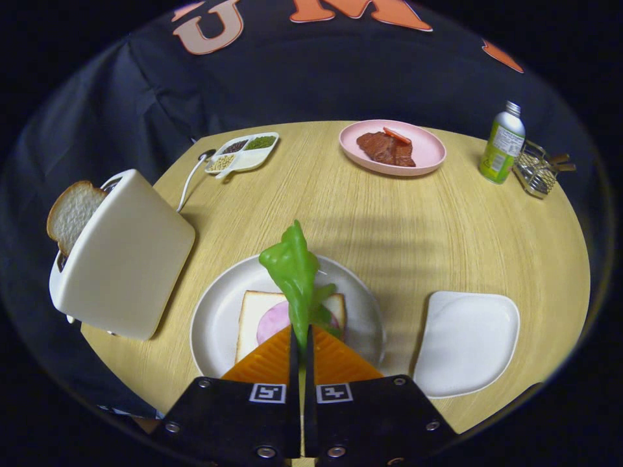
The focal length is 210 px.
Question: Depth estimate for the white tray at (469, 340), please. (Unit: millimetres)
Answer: 148mm

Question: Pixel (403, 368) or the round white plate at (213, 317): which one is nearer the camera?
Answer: pixel (403, 368)

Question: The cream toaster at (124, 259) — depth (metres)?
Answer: 0.172m

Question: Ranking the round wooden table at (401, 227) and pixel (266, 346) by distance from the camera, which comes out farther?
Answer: the round wooden table at (401, 227)

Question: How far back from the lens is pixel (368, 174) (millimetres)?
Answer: 333mm

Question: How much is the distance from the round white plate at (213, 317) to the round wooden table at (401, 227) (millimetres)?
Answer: 264mm

